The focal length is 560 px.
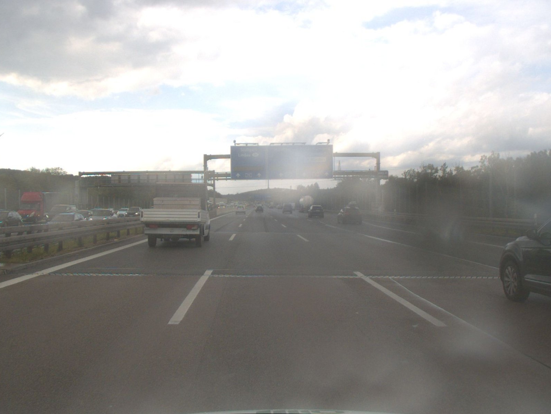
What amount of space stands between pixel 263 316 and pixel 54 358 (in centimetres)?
282

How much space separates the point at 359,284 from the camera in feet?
35.3

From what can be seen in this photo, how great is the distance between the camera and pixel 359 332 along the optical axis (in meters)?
6.60

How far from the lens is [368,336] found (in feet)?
21.1

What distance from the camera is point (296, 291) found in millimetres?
9822

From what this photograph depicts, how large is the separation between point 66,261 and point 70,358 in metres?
9.71

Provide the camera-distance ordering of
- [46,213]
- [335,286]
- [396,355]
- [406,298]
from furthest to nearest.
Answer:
[46,213]
[335,286]
[406,298]
[396,355]

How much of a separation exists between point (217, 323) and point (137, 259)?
8.67 m

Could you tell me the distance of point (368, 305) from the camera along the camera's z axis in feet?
27.8

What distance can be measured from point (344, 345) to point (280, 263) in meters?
8.40

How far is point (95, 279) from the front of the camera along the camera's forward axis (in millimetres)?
11027

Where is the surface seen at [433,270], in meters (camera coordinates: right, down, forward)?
(3.75, 1.44, 13.20)

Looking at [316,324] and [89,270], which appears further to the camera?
[89,270]

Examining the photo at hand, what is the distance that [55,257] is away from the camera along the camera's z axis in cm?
1518

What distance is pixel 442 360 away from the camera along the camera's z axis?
5648 millimetres

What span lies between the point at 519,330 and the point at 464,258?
32.8 feet

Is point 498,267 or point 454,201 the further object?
point 454,201

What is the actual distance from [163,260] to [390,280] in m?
6.22

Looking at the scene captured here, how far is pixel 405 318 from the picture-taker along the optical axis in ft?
24.8

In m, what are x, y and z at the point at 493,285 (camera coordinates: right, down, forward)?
(4.19, 1.44, 10.73)

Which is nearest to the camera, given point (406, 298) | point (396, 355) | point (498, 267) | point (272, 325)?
point (396, 355)

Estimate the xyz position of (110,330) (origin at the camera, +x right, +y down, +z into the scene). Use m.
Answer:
(-1.98, 1.41, 6.65)

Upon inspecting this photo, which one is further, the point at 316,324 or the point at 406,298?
the point at 406,298
